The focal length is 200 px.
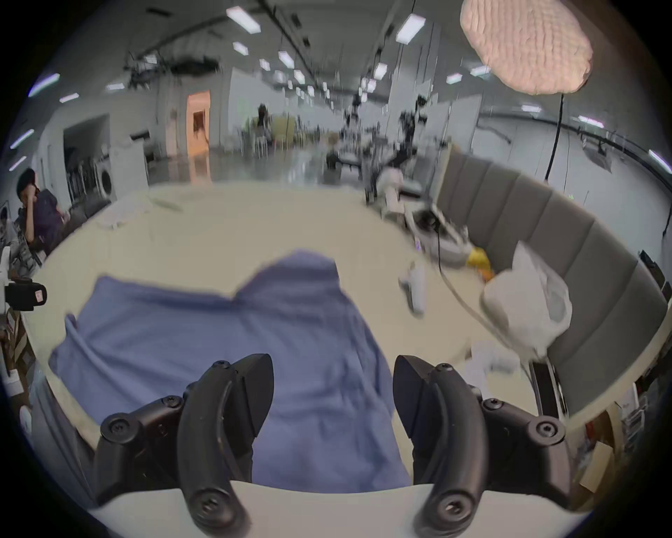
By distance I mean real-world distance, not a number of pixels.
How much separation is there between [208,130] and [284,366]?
307.18 inches

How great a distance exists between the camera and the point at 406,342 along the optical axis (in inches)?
12.75

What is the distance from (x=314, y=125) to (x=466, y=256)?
6.752m

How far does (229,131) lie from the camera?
491.2cm

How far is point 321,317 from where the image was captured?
1.123 feet

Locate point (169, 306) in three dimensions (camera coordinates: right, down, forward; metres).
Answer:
(-0.318, 0.070, 0.287)

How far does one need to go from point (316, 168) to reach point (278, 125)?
10.813ft

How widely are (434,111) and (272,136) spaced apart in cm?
500.4

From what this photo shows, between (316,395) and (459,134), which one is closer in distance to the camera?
(316,395)

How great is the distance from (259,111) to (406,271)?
23.384ft

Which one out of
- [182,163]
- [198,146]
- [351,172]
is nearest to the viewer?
[351,172]

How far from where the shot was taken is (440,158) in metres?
2.582

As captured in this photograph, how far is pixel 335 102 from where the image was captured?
490.4 cm

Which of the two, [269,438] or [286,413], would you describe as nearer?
[269,438]

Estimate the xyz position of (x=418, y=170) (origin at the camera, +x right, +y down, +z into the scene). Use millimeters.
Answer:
(1640, -1971, 3427)

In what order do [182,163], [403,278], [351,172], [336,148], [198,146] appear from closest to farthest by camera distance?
[403,278] → [351,172] → [336,148] → [182,163] → [198,146]

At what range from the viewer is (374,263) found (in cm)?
49.2

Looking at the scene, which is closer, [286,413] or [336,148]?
[286,413]

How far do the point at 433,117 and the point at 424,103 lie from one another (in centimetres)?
136.5

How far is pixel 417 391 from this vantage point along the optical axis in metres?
0.076

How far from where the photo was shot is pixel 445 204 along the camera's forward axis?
0.878 metres

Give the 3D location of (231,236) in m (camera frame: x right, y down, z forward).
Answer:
(-0.288, -0.091, 0.493)

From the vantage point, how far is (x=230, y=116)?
4621 millimetres
